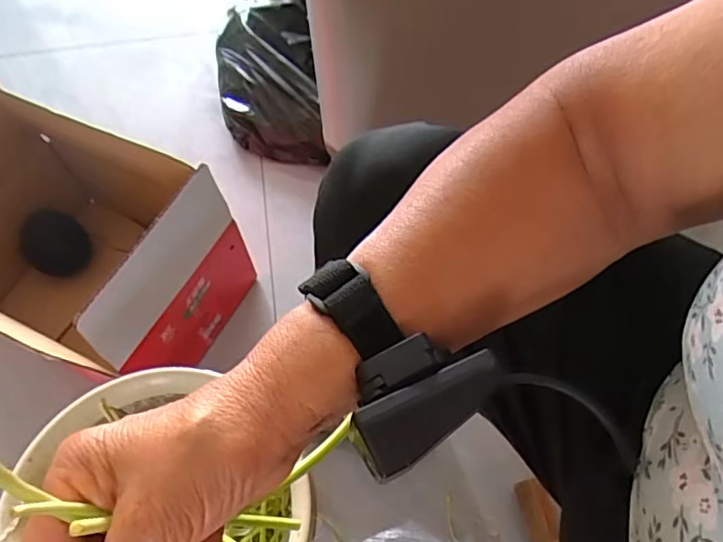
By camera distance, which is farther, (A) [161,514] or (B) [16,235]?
(B) [16,235]

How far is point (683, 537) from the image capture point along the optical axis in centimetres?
23.3

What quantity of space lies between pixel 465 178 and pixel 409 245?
4.4cm

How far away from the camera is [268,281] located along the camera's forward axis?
864mm

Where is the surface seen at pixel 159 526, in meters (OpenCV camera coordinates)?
(-0.073, 0.093, 0.196)

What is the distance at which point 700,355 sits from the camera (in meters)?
0.22

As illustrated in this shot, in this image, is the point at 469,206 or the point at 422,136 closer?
the point at 469,206

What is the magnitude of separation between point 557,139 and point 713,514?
18.2cm

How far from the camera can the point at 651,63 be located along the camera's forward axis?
25.4 centimetres

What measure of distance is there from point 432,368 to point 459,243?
61mm

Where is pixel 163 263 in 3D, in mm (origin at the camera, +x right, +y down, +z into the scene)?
(-225, -5, 662)

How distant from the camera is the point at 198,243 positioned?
2.313 ft

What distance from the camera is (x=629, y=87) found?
0.26 m

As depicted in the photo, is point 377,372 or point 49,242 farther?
point 49,242

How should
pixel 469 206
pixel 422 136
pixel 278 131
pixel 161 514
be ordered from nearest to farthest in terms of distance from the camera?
pixel 161 514 → pixel 469 206 → pixel 422 136 → pixel 278 131

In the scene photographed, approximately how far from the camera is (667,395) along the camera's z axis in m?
0.28

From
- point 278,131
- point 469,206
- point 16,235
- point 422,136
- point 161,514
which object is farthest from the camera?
point 278,131

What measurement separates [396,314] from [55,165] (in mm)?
742

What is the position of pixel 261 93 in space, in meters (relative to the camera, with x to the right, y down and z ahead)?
(-0.160, -0.278, 0.971)

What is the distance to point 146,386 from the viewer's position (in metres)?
0.52

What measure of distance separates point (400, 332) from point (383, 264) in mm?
32

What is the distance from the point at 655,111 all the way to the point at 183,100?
969mm

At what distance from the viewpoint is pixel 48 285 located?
2.788ft
